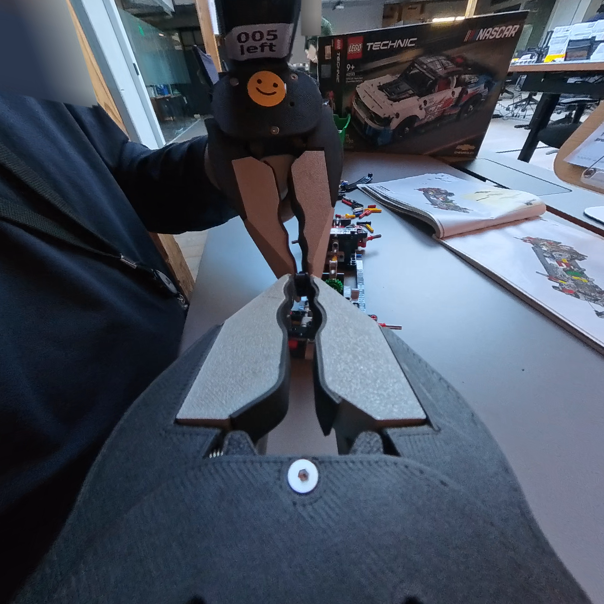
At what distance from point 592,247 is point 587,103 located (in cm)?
262.6

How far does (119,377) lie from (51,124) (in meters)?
0.21

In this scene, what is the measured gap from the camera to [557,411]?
0.19 metres

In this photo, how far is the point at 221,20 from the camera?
13.4 cm

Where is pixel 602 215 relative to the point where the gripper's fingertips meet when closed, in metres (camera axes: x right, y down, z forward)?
(0.480, -0.123, 0.251)

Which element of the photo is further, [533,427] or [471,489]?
[533,427]

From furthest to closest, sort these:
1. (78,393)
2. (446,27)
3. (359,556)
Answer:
1. (446,27)
2. (78,393)
3. (359,556)

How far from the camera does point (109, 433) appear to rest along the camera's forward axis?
0.17m

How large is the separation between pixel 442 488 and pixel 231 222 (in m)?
0.49

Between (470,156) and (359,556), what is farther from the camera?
(470,156)

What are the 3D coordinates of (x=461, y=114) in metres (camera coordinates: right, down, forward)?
(0.404, -0.477, 0.642)

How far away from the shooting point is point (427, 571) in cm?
3.9

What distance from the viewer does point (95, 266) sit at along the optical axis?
19.8cm

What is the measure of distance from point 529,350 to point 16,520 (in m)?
0.38

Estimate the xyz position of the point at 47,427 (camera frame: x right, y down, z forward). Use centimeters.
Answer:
(-14.5, 7.2, 14.5)

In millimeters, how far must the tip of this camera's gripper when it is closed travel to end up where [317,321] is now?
55

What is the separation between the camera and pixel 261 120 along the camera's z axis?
0.552ft

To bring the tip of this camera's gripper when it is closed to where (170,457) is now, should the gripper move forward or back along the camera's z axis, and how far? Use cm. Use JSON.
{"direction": "back", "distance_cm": 9.7}

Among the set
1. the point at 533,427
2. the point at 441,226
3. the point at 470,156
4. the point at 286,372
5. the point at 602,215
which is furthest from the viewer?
the point at 470,156

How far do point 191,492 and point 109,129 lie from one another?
435mm

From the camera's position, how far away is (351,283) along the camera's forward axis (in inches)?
12.61

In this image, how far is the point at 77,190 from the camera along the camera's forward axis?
0.21m

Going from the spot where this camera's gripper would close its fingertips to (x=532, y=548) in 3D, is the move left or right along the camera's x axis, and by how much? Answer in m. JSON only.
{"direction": "right", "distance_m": 0.041}

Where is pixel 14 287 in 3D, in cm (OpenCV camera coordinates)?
(-16.5, -0.8, 14.6)

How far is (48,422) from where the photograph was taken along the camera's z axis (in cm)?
14.5

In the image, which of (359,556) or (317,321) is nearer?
(359,556)

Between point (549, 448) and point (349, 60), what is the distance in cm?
88.6
